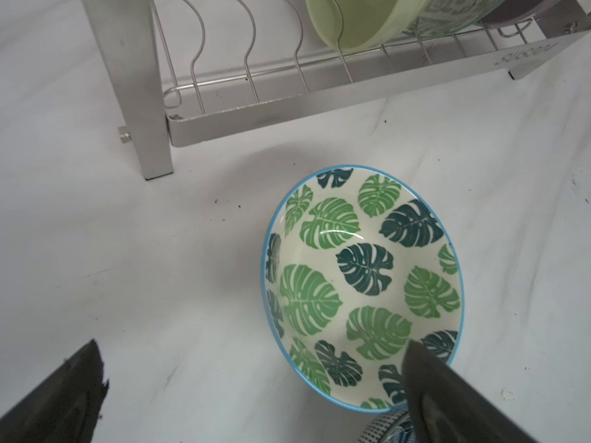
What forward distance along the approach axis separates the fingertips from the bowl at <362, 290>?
10.0 centimeters
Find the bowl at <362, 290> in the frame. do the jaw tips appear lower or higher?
lower
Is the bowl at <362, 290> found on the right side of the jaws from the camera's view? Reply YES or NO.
YES
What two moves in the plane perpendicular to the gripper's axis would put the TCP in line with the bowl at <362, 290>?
right: 7.9 centimeters; down: 6.9 centimeters
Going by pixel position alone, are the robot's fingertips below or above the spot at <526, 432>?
above
